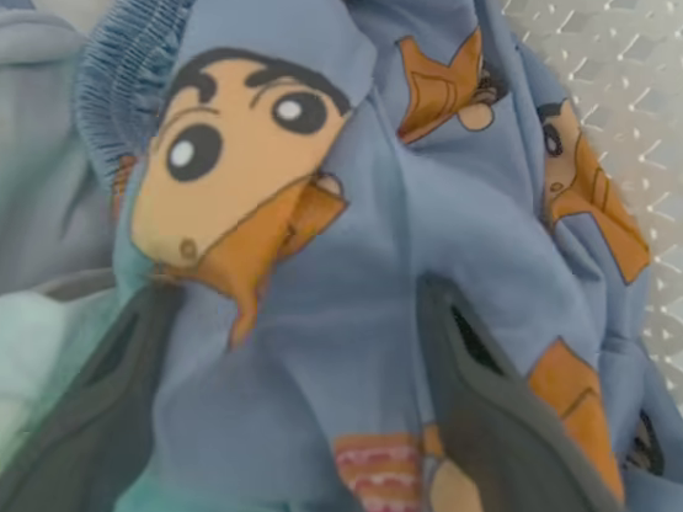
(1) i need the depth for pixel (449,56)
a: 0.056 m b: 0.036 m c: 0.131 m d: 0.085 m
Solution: c
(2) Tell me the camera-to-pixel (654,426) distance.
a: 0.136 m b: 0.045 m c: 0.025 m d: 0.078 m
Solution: a
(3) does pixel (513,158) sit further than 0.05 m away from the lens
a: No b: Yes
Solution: b
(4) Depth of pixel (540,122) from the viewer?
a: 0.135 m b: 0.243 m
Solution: a
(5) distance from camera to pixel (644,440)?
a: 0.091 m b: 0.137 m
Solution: b
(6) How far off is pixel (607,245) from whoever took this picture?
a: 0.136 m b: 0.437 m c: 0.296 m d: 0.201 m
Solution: a
